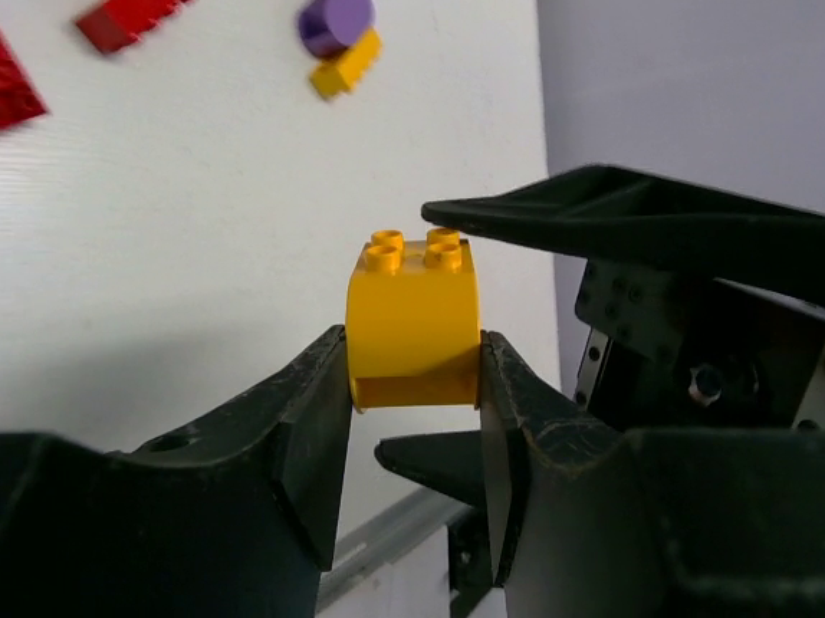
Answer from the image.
> Could you estimate how far the yellow lego seen at (x=411, y=302) is from the camera?
Around 135 mm.
> Can I get the width of the yellow lego seen at (x=411, y=302)?
Around 31 mm.
> What is the longest measurement of the yellow lego seen at (x=411, y=302)?
Around 44 mm.
